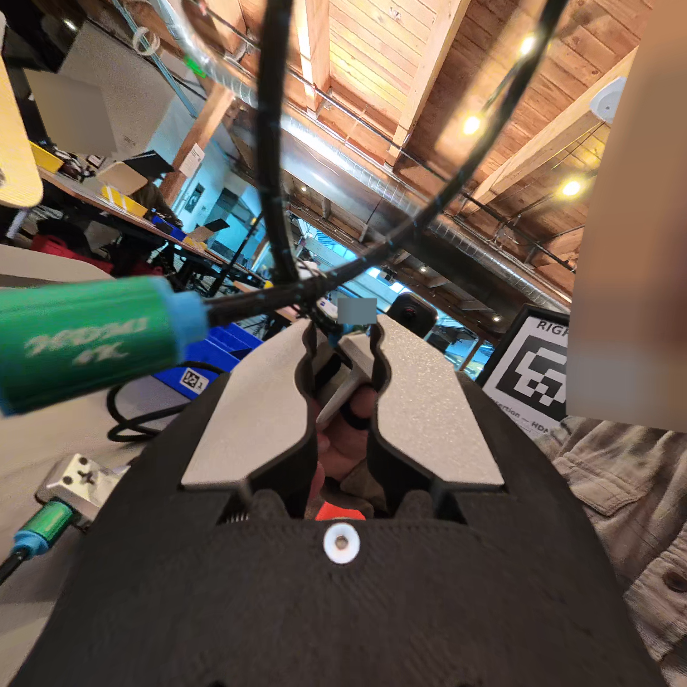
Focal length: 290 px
farther object (point column 483, row 441 | point column 380, row 381): point column 380, row 381
camera distance point column 529, row 5 minus point column 112, row 680 (centimetres): 198.0
proximity winner point column 366, row 382 vs point column 455, row 142: point column 366, row 382
